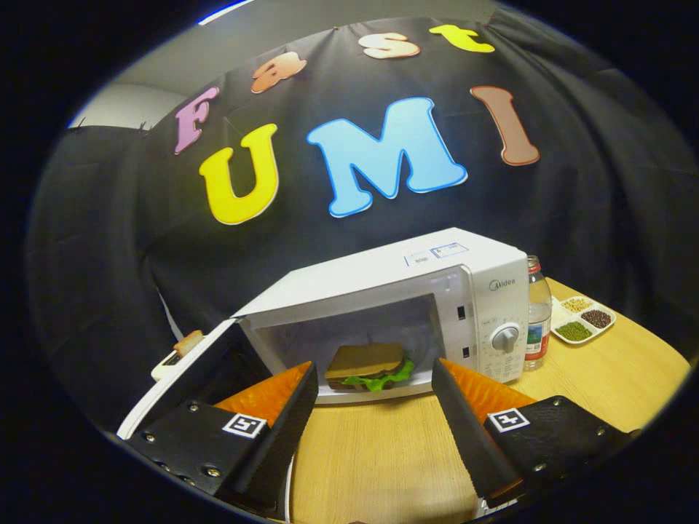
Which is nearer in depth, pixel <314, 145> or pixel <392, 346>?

pixel <392, 346>

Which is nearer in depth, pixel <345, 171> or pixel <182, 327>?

pixel <345, 171>

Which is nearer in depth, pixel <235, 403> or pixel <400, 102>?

pixel <235, 403>

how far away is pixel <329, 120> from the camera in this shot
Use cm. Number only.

54.8

